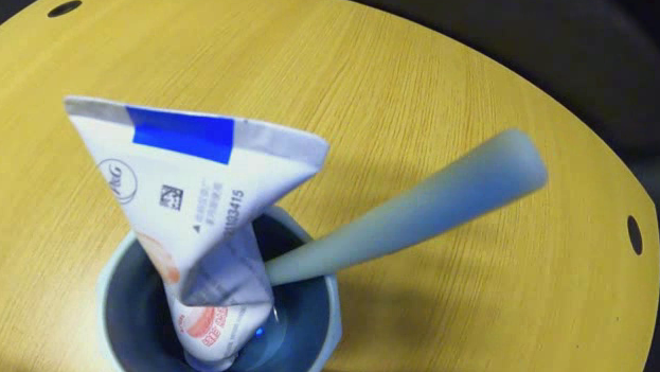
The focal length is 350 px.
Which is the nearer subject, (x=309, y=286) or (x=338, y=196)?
(x=309, y=286)

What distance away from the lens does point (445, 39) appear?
0.39 metres

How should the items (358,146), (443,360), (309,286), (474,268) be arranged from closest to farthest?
1. (309,286)
2. (443,360)
3. (474,268)
4. (358,146)

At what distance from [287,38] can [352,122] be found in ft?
0.43

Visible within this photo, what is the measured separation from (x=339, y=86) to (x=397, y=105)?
52mm

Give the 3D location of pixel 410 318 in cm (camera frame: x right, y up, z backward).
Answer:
(5.5, -8.7, -19.4)

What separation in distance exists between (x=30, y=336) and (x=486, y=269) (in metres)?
0.32

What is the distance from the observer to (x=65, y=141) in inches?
8.03

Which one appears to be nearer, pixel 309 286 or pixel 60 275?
pixel 309 286

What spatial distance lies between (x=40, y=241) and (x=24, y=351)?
8.6cm

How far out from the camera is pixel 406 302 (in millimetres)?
198

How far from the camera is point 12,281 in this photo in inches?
5.48

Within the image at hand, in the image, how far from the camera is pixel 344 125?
10.26 inches

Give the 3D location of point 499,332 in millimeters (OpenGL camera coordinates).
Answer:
(132, -103, -204)

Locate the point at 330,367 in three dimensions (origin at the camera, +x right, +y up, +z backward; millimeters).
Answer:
(7, -112, -167)

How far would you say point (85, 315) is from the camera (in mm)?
145

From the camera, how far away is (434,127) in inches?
11.23

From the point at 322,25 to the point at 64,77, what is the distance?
0.27 metres

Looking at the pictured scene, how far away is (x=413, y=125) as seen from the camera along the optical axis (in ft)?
0.92

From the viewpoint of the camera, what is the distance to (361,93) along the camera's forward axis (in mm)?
286

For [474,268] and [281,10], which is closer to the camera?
[474,268]

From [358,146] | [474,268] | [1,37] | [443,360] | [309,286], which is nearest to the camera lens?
[309,286]

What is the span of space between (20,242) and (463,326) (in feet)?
1.02
